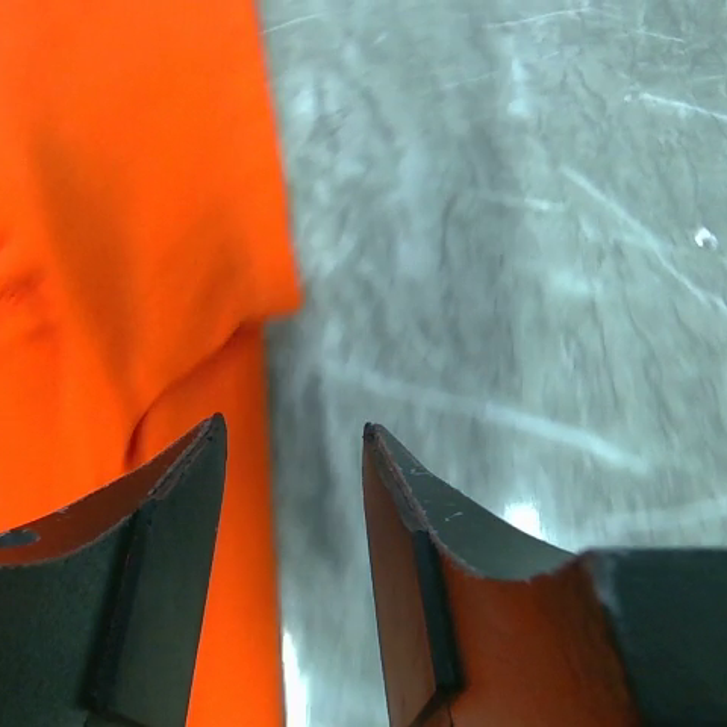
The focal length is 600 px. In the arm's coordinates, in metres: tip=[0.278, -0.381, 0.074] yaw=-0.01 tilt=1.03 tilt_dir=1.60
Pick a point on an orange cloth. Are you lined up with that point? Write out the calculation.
Orange cloth: at (64, 265)
Going straight down, the gripper lands at: (311, 442)
Offset right in the picture ≈ -0.084 m
Offset up in the picture ≈ 0.059 m
Picture right, in the arm's axes = (cos(yaw), sin(yaw)) = (cos(-0.01), sin(-0.01)) = (1.000, -0.010)
Picture up, in the arm's axes = (-sin(yaw), cos(yaw)) = (0.010, 1.000)
Move = offset right × picture right + offset up × picture up = -0.084 × (1.000, -0.010) + 0.059 × (0.010, 1.000) = (-0.083, 0.060) m
Goal = tip + move = (0.278, -0.381) + (-0.083, 0.060) = (0.195, -0.321) m
Distance to move = √((-0.083)² + 0.060²) = 0.102 m
Lined up (within 0.02 m)? 0.102 ≥ 0.02, so no
